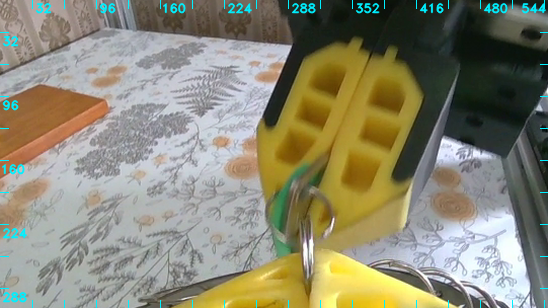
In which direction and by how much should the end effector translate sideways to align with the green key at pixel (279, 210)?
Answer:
left 0.3 inches
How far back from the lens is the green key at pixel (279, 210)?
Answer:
4.4 inches
